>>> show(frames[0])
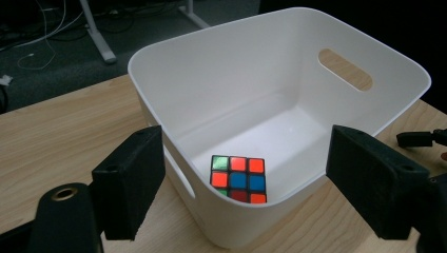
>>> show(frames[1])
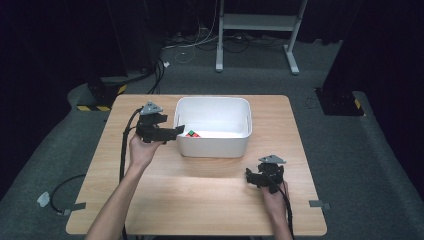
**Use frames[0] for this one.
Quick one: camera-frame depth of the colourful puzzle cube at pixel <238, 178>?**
23.1 centimetres

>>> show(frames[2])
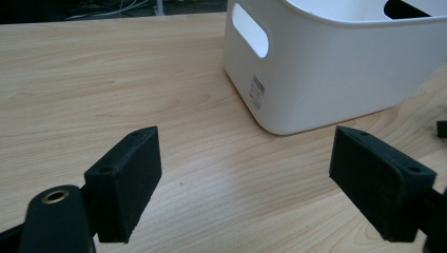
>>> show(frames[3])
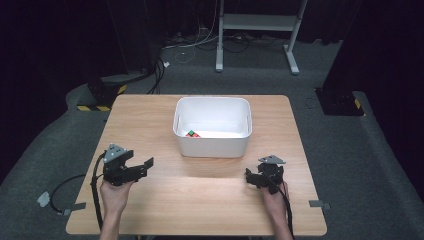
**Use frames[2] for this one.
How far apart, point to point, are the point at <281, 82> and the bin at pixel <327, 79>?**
4.1 centimetres

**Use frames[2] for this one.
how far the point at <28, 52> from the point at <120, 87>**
15.3 centimetres

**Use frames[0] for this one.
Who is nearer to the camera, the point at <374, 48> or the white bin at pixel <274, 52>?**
The point at <374, 48>

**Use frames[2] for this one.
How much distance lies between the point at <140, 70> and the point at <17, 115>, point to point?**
15.2 centimetres

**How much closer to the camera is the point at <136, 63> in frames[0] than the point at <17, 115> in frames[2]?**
4.9 centimetres

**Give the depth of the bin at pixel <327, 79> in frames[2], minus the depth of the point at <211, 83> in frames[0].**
-9.6 centimetres

